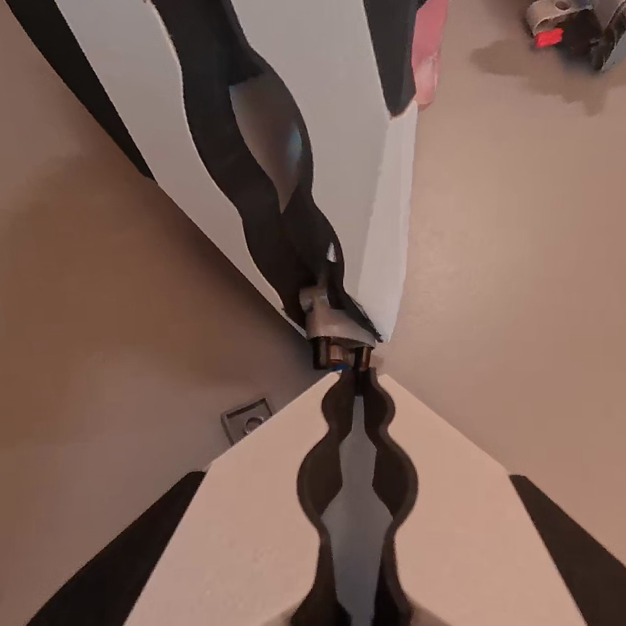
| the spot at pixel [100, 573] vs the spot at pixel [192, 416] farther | the spot at pixel [192, 416] |
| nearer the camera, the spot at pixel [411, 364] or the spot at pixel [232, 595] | the spot at pixel [232, 595] |
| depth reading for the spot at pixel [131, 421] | 16 centimetres |
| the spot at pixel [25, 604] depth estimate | 14 centimetres |
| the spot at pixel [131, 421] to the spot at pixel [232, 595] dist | 10 centimetres |
